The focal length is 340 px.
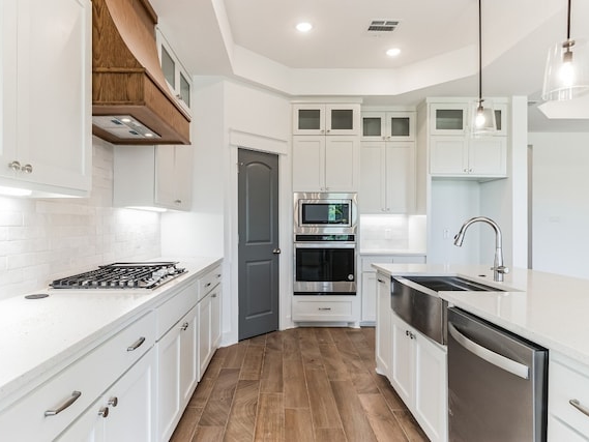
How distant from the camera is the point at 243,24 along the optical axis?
309 cm

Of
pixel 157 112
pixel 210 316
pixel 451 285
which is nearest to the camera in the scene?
pixel 157 112

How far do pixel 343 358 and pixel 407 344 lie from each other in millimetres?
1171

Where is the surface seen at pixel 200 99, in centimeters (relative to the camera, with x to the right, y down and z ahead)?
(-98, -126, 351)

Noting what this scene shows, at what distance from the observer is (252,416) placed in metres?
2.22

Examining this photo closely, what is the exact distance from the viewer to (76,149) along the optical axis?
4.70 feet

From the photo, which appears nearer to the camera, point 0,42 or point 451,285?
point 0,42

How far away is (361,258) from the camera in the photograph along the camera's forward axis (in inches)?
165

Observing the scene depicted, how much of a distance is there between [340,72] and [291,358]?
321cm

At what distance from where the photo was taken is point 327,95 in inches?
160

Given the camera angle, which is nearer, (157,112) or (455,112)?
(157,112)

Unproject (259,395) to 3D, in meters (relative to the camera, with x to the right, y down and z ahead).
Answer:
(-0.26, 1.28, 2.49)

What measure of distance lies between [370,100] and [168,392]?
12.6 ft

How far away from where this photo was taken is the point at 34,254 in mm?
1660

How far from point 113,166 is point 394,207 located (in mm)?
3364

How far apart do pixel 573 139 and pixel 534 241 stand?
69.5 inches

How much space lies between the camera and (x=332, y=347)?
11.5 ft

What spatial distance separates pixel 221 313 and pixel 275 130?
2.12m

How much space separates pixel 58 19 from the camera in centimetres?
131

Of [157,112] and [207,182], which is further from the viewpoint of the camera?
[207,182]

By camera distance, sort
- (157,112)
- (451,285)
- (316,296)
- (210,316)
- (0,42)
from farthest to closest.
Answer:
(316,296), (210,316), (451,285), (157,112), (0,42)

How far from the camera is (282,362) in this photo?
10.1 feet

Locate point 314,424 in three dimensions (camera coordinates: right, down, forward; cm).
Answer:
(12, 129, 215)
